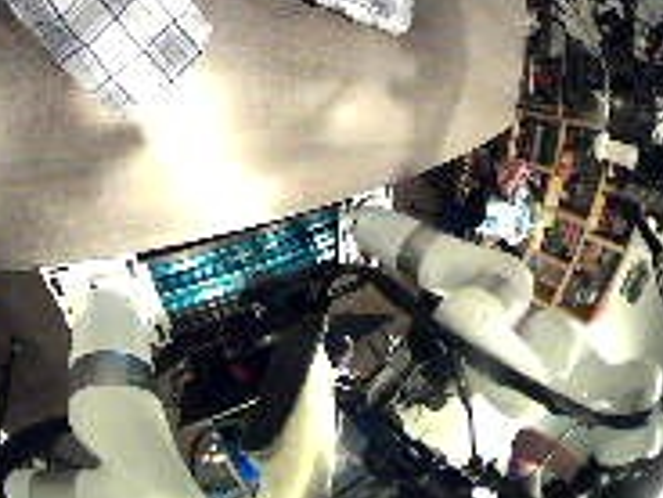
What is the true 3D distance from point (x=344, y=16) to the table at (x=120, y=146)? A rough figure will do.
26cm
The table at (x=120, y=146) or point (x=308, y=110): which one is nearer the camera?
The table at (x=120, y=146)
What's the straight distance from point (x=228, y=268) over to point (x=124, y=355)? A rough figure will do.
20cm
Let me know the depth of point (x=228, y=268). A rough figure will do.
41cm
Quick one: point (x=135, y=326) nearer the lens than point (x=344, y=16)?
No
